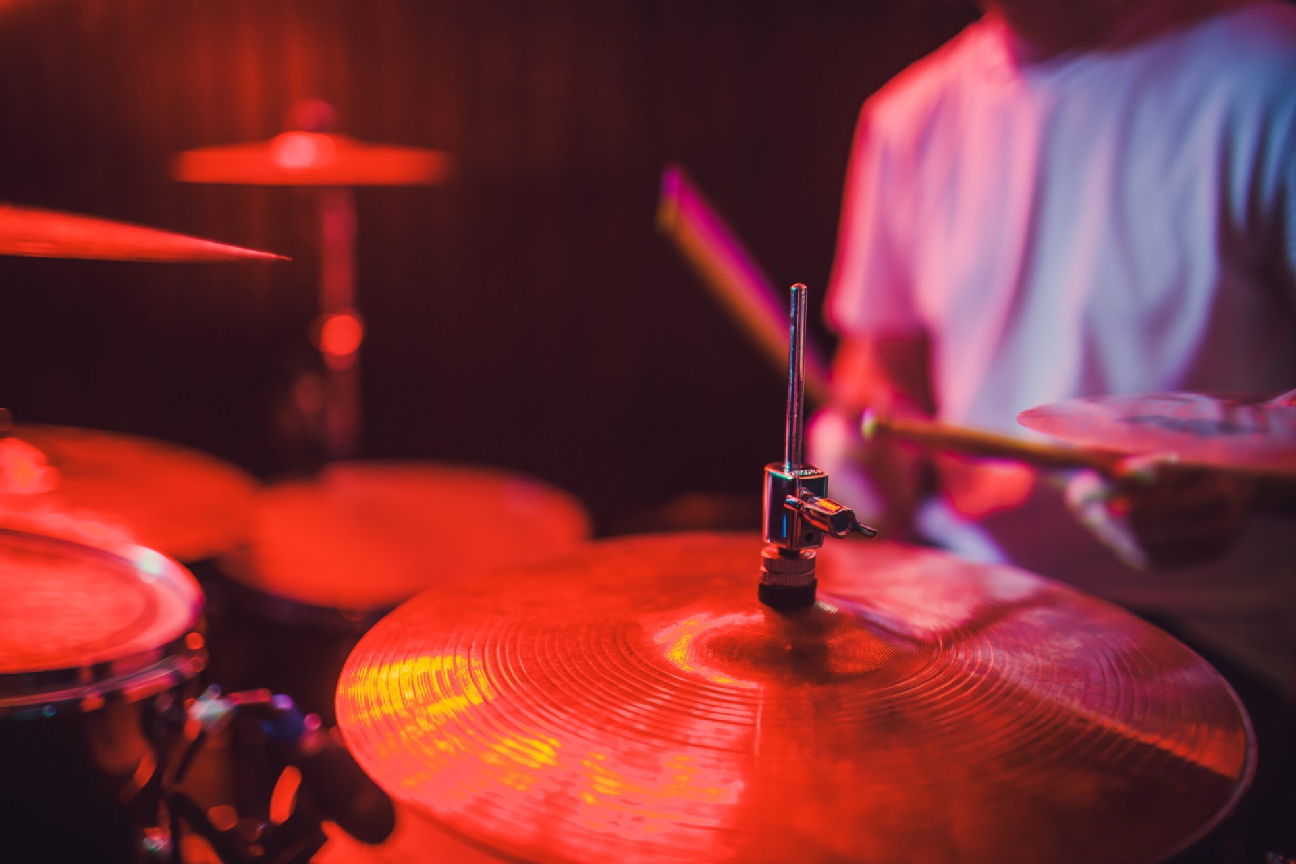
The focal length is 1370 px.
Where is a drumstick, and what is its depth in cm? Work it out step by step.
Pixel: (985, 443)
Edge pixels: (860, 422), (1115, 464)
Size in the image = sqrt((1115 - 860)^2 + (464 - 422)^2) = 258 px
Actual size ≈ 18.0 cm
Distance = focal length * actual size / size in the image = 1370 * 18.0 / 258 = 95.6 cm
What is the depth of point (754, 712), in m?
0.807
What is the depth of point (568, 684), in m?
0.832
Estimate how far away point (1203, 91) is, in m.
1.263
